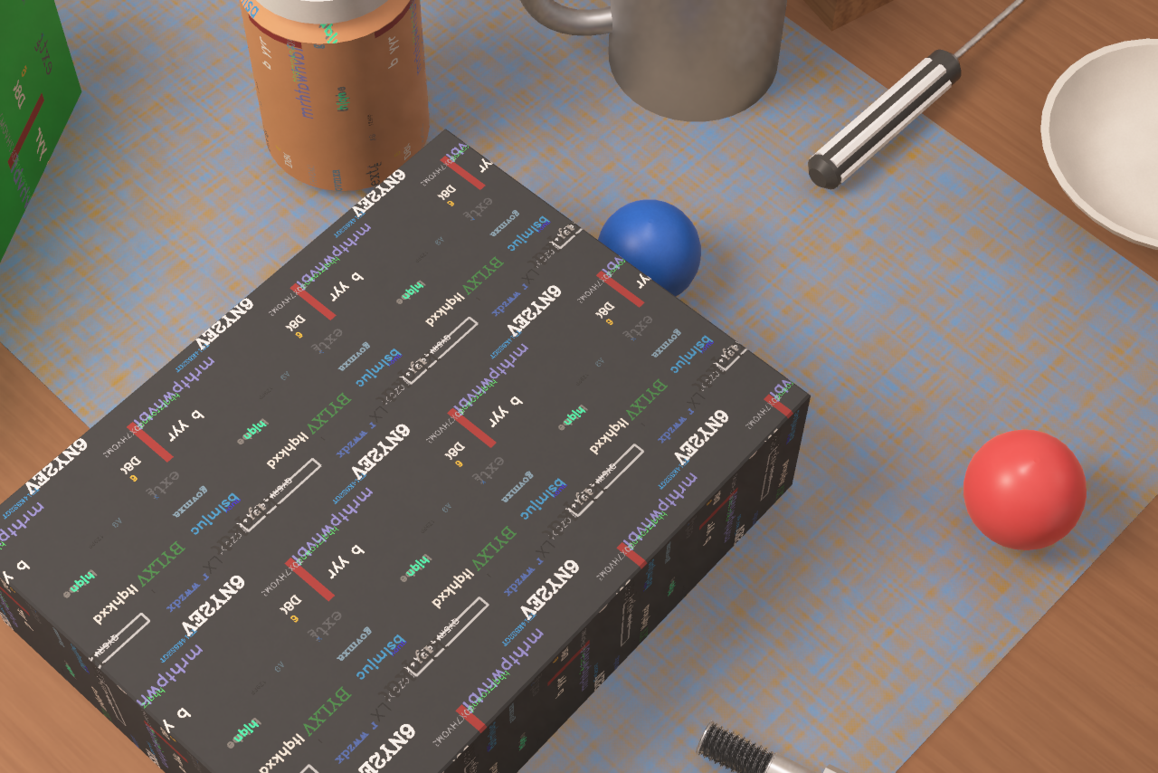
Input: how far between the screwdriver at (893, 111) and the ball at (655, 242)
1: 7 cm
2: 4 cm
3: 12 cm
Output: 3
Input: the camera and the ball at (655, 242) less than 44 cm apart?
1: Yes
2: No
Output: 2
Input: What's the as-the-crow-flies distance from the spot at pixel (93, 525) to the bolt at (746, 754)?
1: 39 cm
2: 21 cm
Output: 2
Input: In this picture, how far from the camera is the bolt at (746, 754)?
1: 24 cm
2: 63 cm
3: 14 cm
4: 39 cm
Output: 2
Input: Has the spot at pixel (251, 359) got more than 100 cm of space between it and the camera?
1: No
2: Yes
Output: 1
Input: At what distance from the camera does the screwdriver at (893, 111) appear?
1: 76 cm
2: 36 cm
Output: 1
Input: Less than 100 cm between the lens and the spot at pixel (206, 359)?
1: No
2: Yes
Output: 2
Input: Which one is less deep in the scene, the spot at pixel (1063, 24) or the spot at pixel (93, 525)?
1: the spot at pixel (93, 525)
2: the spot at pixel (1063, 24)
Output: 1
